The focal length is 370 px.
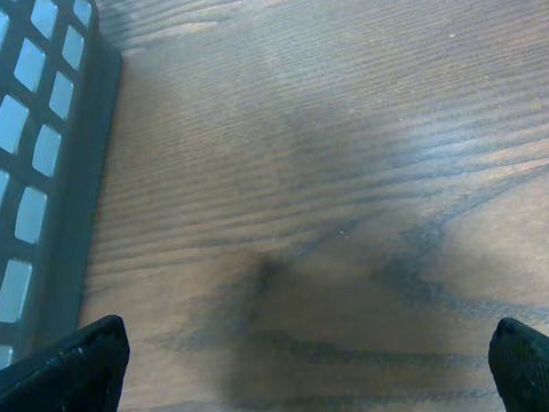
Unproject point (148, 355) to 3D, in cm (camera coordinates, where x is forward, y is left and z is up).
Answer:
(19.9, 6.5, -7.8)

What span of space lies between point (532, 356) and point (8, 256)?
19.6 cm

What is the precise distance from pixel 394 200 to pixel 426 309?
5.6 centimetres

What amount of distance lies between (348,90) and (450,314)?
139mm

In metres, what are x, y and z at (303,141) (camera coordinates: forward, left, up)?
(0.219, -0.018, 0.038)

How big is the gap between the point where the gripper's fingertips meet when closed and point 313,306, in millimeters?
89

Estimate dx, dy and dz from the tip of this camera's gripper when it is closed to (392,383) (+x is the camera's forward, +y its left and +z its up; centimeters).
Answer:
(6.4, -4.4, -4.5)

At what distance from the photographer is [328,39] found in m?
0.243

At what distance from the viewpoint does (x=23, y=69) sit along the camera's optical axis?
0.199m

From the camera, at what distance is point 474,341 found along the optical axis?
154mm

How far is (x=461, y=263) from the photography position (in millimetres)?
167

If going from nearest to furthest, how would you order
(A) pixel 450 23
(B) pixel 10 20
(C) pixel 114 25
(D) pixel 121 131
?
(B) pixel 10 20 < (A) pixel 450 23 < (D) pixel 121 131 < (C) pixel 114 25

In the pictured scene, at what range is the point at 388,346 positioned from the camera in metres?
0.165

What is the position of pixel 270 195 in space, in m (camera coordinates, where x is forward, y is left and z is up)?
(0.212, 0.002, 0.006)

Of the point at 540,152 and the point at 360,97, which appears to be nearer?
the point at 540,152

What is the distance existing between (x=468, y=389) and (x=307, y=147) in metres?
0.145

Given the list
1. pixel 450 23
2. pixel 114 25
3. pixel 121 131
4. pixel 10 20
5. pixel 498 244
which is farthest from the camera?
pixel 114 25

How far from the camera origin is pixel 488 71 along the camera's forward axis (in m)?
0.200

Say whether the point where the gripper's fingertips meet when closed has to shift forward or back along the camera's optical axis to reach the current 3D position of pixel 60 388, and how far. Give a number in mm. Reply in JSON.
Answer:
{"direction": "back", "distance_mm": 19}

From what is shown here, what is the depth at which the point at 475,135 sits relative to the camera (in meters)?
0.188

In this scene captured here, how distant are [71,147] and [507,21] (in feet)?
0.872

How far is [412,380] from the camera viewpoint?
15.7 cm

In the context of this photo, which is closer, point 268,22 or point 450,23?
point 450,23

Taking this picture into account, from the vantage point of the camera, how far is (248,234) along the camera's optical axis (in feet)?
0.679

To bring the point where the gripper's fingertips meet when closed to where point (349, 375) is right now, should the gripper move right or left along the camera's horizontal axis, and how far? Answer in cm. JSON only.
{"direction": "right", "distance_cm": 2.6}

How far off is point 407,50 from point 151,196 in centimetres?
18.1
